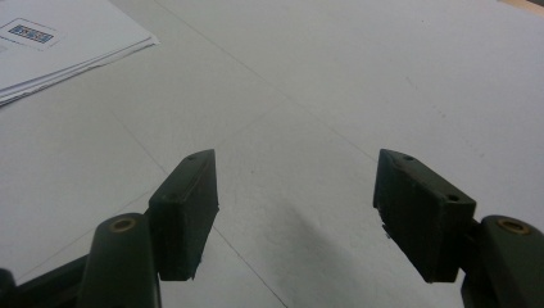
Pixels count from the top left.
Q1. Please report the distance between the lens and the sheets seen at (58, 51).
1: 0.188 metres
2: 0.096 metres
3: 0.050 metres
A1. 1

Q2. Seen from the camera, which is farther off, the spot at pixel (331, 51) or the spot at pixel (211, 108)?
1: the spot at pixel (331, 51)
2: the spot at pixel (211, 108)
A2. 1

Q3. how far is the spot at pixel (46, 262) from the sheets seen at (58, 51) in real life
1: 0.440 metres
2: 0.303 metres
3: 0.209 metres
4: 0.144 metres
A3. 4

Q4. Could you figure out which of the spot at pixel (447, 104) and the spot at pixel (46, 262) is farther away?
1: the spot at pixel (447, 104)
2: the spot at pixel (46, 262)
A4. 1

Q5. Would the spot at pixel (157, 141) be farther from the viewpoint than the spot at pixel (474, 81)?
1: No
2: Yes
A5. 1

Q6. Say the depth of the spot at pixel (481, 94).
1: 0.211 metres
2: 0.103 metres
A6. 1

